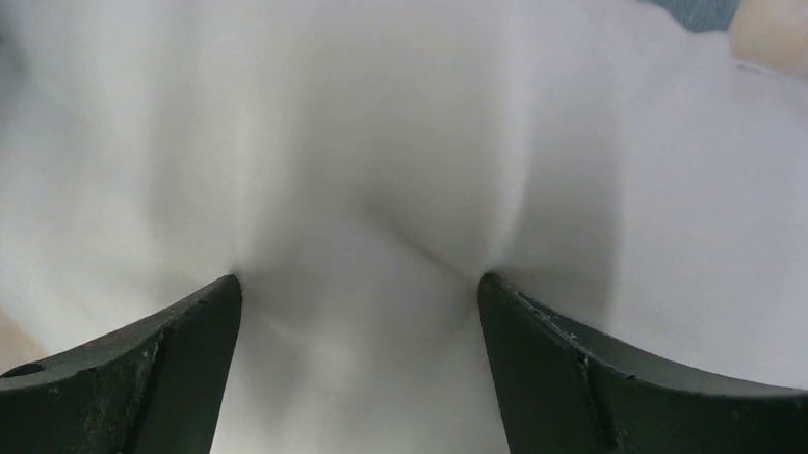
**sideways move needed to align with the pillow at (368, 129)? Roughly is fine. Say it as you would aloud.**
Three millimetres to the right.

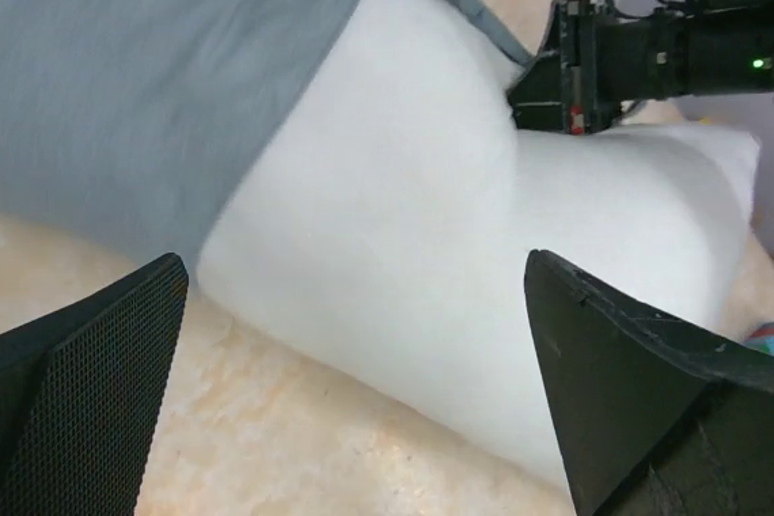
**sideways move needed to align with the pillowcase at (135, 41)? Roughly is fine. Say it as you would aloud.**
One hundred thirty millimetres to the left.

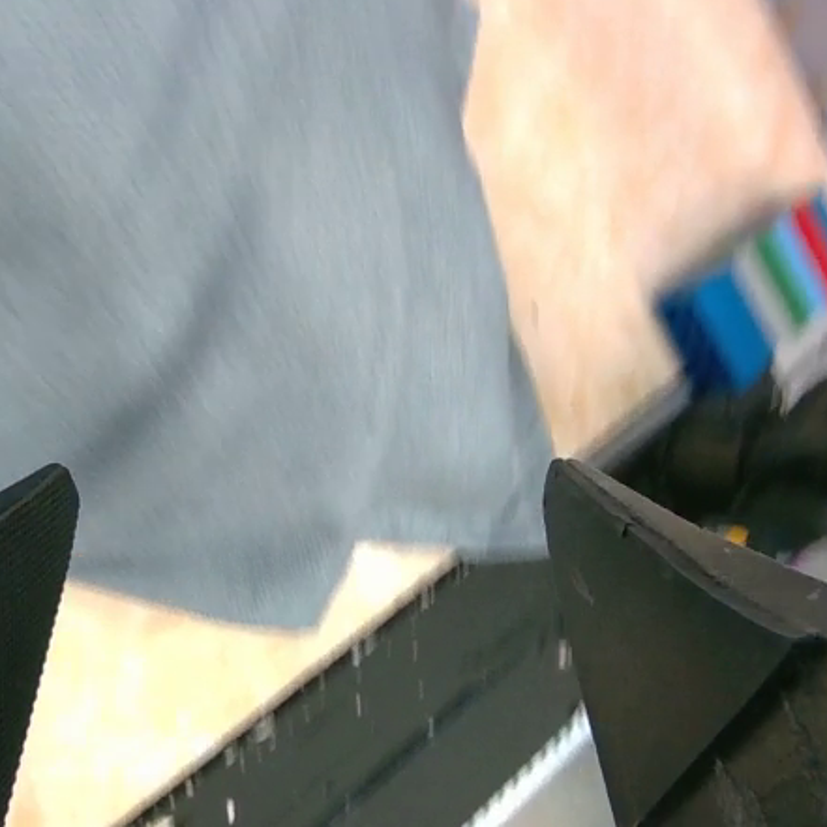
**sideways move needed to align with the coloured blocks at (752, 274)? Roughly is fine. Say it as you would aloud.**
Two hundred sixty-five millimetres to the right.

